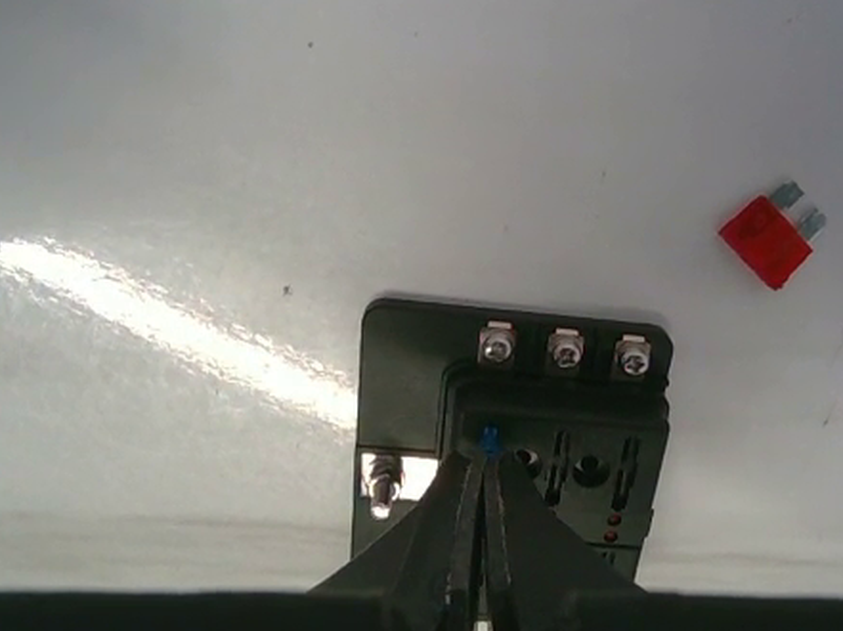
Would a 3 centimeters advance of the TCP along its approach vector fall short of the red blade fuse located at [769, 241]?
yep
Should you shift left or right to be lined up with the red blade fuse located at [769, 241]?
right
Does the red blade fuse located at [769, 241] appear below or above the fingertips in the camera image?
above
